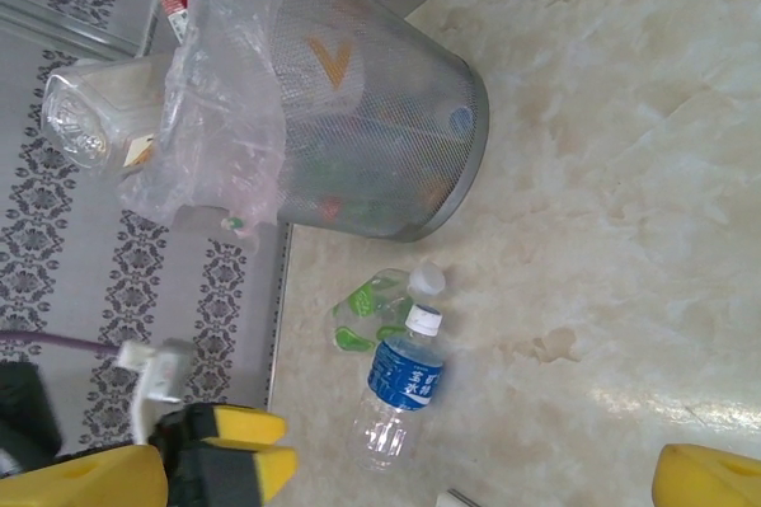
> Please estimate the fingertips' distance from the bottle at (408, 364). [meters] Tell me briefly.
0.355 metres.
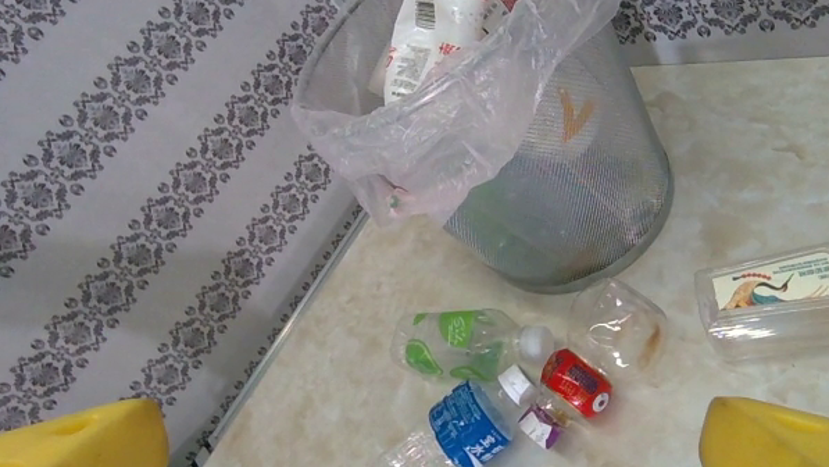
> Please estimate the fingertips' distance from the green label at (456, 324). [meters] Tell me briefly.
0.425 metres.
